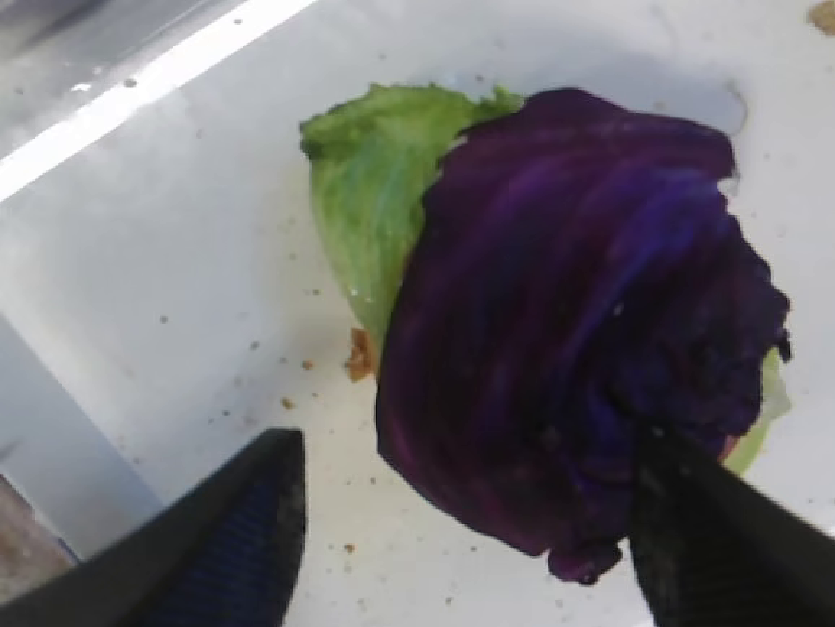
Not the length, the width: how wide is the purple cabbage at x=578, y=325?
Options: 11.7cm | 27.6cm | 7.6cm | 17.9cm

7.6cm

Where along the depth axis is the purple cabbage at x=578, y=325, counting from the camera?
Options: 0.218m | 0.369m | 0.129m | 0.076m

0.129m

